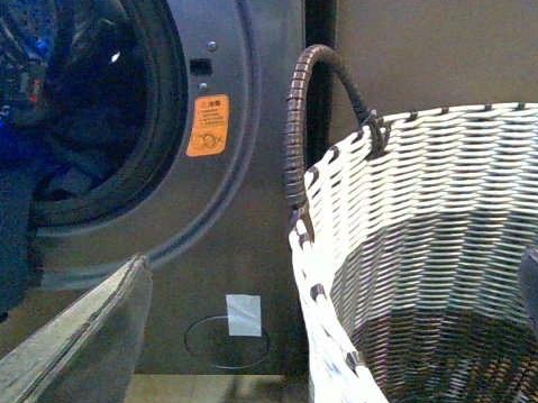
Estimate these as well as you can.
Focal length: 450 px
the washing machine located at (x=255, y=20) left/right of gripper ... Left.
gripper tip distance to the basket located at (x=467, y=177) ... 15 in.
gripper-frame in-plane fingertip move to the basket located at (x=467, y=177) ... 7 in to the right; 7 in down.
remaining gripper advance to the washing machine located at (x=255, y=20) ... 12 in.
